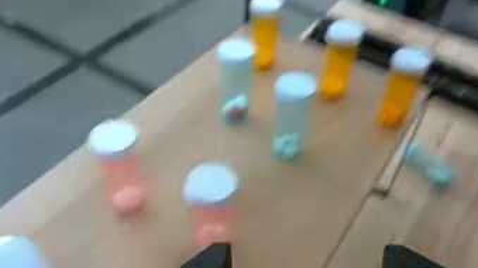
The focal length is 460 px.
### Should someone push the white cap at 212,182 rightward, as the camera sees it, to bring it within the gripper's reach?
yes

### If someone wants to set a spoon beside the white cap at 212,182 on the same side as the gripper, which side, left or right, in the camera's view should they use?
right

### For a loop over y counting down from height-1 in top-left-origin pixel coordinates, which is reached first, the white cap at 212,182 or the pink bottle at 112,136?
the white cap

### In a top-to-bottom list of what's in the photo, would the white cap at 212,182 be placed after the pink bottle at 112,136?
yes

